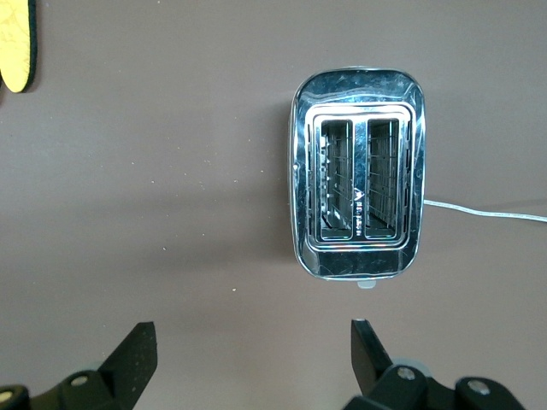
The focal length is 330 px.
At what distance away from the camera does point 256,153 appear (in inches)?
21.66

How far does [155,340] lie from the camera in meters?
0.180

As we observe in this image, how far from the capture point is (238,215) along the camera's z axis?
0.568 metres

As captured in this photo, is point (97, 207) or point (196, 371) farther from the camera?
point (196, 371)

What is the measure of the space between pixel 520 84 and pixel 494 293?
0.356 meters

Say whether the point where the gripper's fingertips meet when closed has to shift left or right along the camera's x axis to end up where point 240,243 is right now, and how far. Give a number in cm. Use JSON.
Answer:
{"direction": "left", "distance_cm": 5.0}

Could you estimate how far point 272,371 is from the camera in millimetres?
617

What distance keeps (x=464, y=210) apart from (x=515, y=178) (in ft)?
0.324

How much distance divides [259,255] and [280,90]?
0.281m

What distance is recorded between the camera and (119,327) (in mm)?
606

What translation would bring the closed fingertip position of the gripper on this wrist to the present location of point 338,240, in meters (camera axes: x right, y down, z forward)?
(0.085, -0.019, 0.230)

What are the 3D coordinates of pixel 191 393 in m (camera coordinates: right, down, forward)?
(-0.160, 0.357, 0.626)

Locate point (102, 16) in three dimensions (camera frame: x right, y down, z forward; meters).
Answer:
(-0.273, -0.300, 0.517)

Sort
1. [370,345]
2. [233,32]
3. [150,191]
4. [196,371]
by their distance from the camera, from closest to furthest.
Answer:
1. [370,345]
2. [233,32]
3. [150,191]
4. [196,371]

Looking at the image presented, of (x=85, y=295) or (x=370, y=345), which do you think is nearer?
(x=370, y=345)

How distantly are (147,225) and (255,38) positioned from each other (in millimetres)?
358

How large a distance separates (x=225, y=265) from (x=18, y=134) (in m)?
0.410

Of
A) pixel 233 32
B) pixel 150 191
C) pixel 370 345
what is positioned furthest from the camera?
pixel 150 191

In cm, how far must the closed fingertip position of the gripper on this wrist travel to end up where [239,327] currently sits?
47.1

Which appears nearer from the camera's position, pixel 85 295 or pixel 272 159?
pixel 272 159

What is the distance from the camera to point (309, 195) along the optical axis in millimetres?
386

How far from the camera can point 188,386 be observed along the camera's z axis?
24.56 inches

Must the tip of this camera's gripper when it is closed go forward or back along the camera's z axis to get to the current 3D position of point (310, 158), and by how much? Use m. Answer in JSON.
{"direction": "forward", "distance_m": 0.215}

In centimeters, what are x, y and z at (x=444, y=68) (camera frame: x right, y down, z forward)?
(27.1, -22.0, 52.4)

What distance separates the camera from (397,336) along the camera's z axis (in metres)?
0.602

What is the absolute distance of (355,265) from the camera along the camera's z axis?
397 millimetres

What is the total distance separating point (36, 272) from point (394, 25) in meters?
0.742
